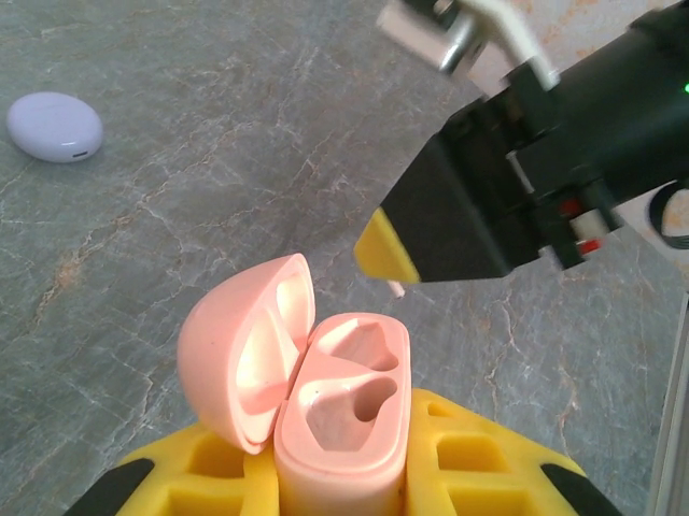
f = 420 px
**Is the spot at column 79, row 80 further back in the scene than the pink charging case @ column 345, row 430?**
yep

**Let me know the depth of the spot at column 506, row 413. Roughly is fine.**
30 cm

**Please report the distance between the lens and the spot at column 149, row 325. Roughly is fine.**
23 cm

